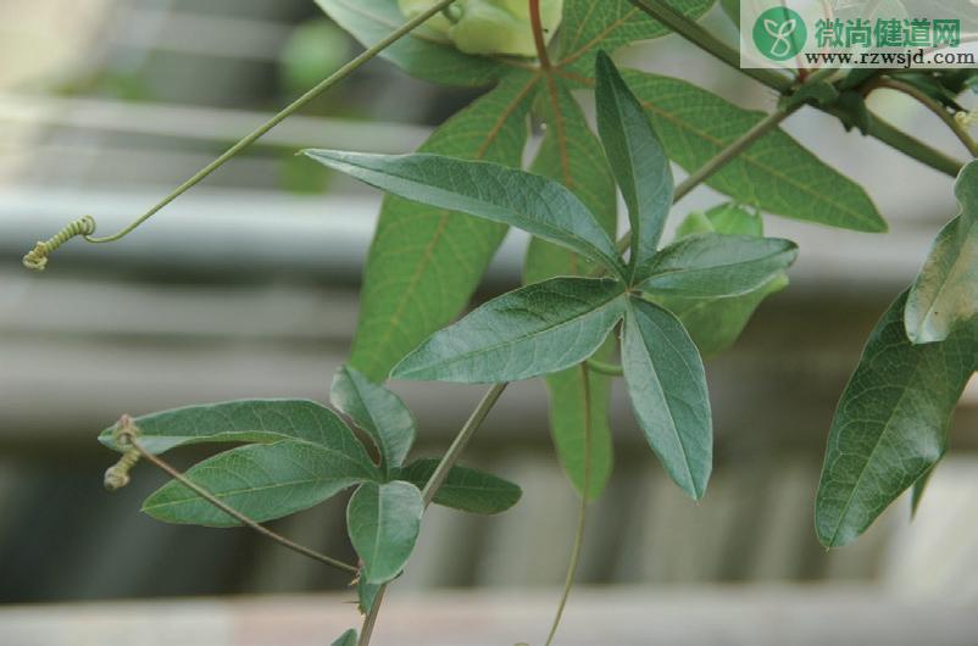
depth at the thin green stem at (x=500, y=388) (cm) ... 28.5
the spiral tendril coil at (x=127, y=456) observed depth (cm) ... 26.9
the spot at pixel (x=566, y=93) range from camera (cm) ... 35.8
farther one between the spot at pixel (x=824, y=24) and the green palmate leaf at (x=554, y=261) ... green palmate leaf at (x=554, y=261)
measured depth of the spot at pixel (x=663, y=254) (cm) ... 27.8
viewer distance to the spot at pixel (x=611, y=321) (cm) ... 27.4
